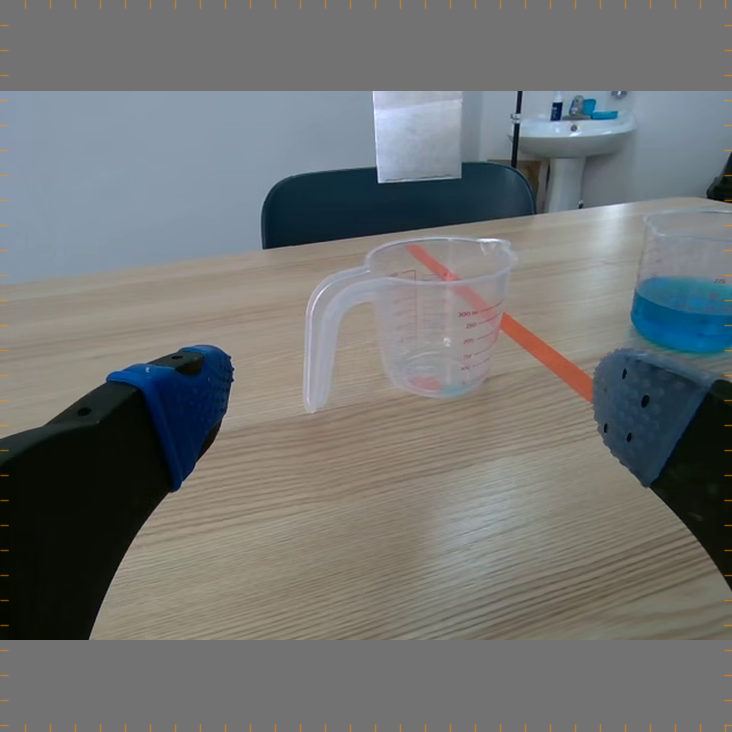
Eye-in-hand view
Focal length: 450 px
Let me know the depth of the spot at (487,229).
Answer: 25.3 inches
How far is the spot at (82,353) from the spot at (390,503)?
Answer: 12.3 inches
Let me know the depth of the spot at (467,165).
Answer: 28.4 inches
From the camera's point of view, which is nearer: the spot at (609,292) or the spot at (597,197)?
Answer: the spot at (609,292)
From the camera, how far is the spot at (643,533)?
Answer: 7.9 inches
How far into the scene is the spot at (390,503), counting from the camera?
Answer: 8.8 inches
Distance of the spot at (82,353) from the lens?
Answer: 15.1 inches
